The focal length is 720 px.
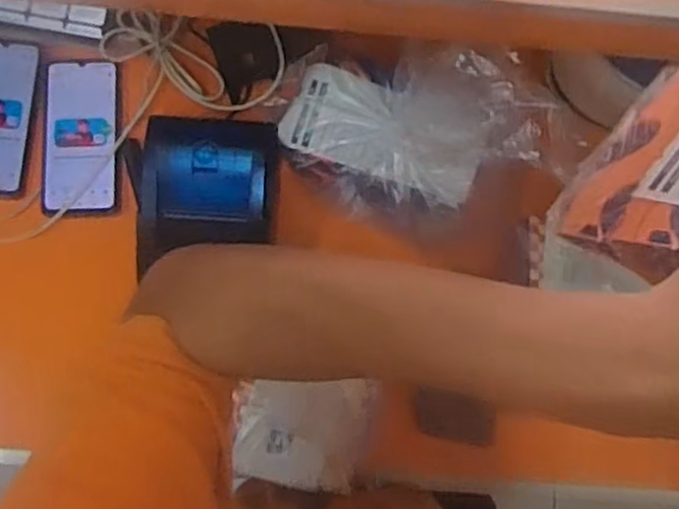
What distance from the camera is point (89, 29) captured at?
0.744 m

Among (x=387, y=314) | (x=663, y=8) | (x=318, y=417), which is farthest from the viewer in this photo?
(x=318, y=417)

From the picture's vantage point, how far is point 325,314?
1.073 feet

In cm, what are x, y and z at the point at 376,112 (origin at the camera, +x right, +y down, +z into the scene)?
(3.3, -13.0, 65.4)

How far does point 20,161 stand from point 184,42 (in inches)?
8.84

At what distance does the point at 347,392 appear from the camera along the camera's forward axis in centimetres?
63.3

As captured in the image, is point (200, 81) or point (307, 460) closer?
point (307, 460)

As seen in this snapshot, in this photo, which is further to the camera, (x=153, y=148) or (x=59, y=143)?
(x=59, y=143)

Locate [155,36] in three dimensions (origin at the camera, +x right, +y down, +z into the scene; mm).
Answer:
(-192, -228, 749)

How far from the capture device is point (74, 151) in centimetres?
76.4

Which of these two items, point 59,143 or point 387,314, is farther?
point 59,143

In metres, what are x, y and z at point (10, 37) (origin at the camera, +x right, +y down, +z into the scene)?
(-0.351, -0.232, 0.767)

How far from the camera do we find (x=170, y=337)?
0.349m

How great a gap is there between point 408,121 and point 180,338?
14.34 inches

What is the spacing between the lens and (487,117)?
622mm

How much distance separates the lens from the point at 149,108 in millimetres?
761

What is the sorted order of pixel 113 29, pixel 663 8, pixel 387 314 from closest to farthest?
pixel 387 314 < pixel 663 8 < pixel 113 29

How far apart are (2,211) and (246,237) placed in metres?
0.286

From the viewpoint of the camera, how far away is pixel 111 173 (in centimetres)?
76.2

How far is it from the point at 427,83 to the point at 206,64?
25.5 cm

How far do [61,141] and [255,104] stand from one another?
8.41 inches

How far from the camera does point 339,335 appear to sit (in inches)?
12.84

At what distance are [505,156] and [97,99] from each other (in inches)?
17.09
